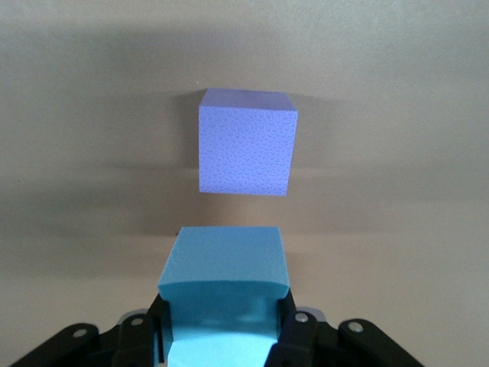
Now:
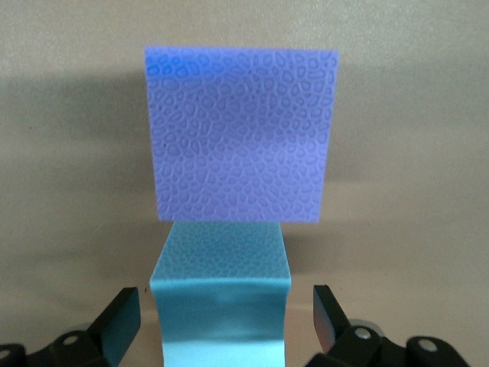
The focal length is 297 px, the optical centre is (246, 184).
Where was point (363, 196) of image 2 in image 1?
[322, 179]
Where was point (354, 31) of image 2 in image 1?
[318, 77]
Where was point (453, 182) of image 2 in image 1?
[381, 172]
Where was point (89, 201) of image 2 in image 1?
[143, 175]
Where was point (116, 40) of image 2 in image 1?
[168, 77]
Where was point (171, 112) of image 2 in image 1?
[211, 137]
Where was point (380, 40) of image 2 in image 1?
[334, 83]
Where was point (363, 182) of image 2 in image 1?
[322, 170]
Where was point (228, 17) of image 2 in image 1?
[240, 66]
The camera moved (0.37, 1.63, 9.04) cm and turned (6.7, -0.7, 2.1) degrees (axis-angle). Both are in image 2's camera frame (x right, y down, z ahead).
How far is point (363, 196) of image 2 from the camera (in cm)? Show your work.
Same point in image 1: (322, 179)
Lens distortion: small
With the camera's turn undone = (322, 179) rotated by (-6.7, 0.7, -2.1) degrees = (327, 211)
Disparity in x = 327 - 363 = -36 px
Pixels from centre = 327 - 246 = 81 px
Depth = (focal length * move right - pixels from centre * move ahead) / disparity = (297 * 0.37 - 81 * 9.04) / (-36) = (109.89 - 732.24) / (-36) = -622.35 / (-36) = 17.3 cm
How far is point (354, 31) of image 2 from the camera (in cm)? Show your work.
Same point in image 1: (318, 77)
Lens distortion: small
With the camera's turn undone = (318, 77) rotated by (-6.7, 0.7, -2.1) degrees = (316, 112)
Disparity in y = 112 - 31 = 81 px
Pixels from centre = 112 - 184 = -72 px
Depth = (focal length * move down - pixels from centre * move ahead) / disparity = (297 * 1.63 - (-72) * 9.04) / 81 = (484.11 - (-650.88)) / 81 = 1134.99 / 81 = 14.0 cm
